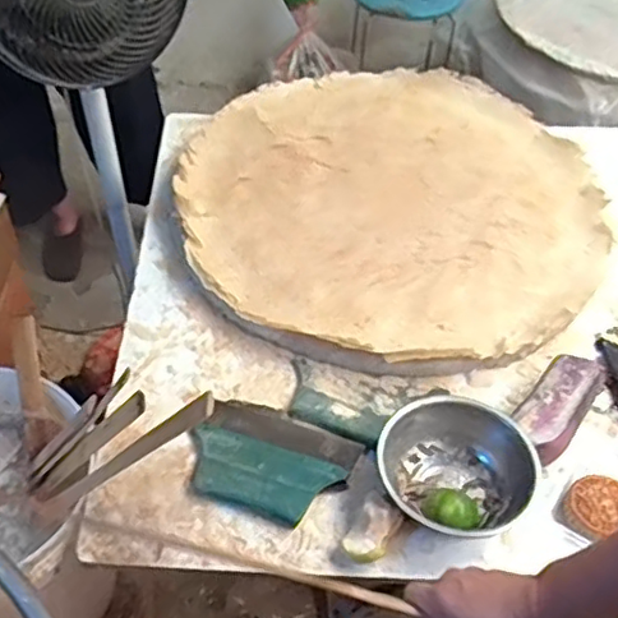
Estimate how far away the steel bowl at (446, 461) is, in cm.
79.8
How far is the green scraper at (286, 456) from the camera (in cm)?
82.7
